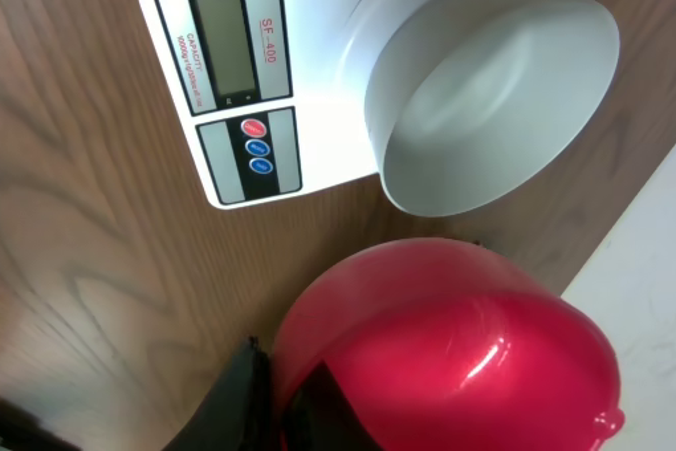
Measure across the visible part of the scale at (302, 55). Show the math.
Real size ≈ 21.1 cm
Edge pixels: (171, 94), (603, 94)
Apparent size = 603 − 171 = 432 px
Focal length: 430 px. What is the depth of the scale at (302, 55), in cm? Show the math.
Distance from the camera = focal length × real size ÷ apparent size = 430 × 21.1 ÷ 432 = 21.0 cm
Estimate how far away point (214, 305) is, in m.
0.397
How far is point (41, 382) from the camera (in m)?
0.406
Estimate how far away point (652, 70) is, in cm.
33.6
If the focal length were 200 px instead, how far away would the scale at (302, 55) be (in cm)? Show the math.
Distance from the camera = focal length × real size ÷ apparent size = 200 × 21.1 ÷ 432 = 9.8 cm
